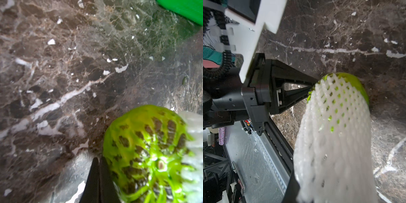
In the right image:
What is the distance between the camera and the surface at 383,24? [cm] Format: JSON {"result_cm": 14.5}
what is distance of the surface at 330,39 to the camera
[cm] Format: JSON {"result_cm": 19.3}
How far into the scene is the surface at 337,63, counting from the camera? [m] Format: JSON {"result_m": 0.188}
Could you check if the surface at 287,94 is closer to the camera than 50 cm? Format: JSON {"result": true}
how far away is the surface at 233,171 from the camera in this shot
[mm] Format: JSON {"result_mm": 654}
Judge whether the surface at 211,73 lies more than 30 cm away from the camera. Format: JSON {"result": false}
